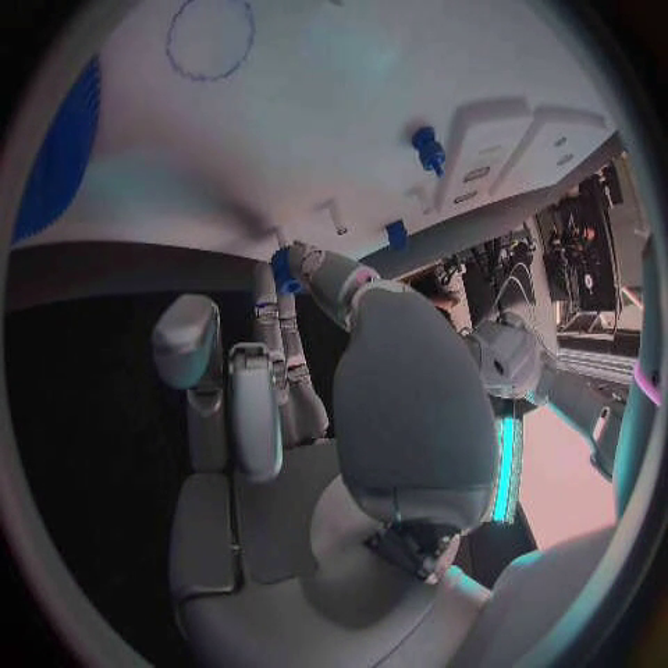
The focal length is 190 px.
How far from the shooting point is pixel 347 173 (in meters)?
0.093

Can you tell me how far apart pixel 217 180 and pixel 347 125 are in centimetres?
6.0

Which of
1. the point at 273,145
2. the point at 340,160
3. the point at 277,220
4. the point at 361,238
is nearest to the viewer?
the point at 273,145

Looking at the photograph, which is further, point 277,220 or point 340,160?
point 277,220

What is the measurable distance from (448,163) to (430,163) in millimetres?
39

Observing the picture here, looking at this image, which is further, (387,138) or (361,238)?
(361,238)

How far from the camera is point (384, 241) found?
223mm

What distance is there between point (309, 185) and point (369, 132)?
4.0 cm

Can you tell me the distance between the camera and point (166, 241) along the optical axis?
0.077 meters

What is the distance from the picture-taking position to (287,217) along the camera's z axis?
0.374 ft

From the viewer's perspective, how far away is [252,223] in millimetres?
104

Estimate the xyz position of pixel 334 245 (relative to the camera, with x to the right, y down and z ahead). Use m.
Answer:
(0.006, -0.073, 0.187)

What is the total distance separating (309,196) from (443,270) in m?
1.726

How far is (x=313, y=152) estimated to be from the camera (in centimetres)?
7.2

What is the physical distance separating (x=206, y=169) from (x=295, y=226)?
0.078 metres

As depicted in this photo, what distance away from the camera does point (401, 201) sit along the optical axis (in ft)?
0.450

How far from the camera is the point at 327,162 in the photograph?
0.080 meters

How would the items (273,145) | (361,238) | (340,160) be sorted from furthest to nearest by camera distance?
1. (361,238)
2. (340,160)
3. (273,145)

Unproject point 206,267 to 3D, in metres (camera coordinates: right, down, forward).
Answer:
(-0.102, -0.044, 0.134)

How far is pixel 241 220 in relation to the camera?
0.097 metres

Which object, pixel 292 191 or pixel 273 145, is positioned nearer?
pixel 273 145

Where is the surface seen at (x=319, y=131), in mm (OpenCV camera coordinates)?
(-4, -68, 62)

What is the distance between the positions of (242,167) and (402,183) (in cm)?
10.7
